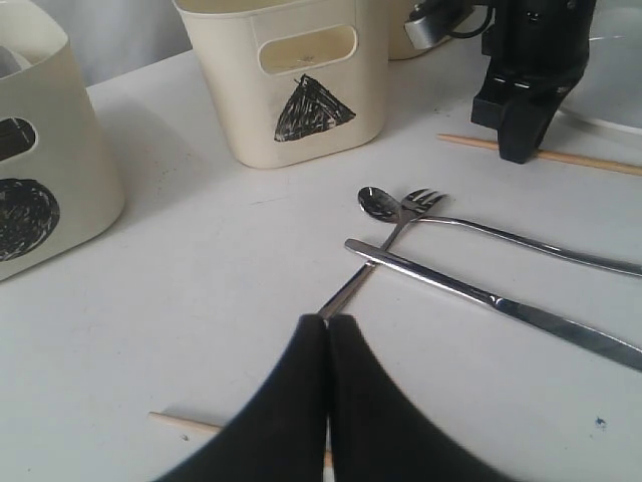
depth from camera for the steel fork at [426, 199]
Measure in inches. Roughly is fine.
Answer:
15 in.
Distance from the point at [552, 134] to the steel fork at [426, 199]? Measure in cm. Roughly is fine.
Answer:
15 cm.
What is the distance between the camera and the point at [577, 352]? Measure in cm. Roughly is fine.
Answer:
28 cm.
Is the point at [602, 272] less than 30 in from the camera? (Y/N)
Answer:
Y.
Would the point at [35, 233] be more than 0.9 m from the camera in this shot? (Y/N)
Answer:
N.
